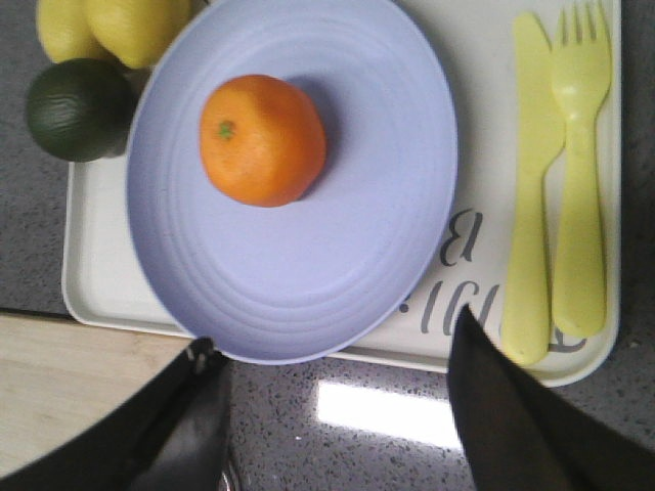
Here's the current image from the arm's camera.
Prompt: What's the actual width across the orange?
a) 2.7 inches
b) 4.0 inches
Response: a)

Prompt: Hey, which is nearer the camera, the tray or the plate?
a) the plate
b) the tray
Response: a)

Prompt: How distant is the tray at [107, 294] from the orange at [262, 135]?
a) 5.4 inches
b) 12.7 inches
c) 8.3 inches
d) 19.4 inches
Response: c)

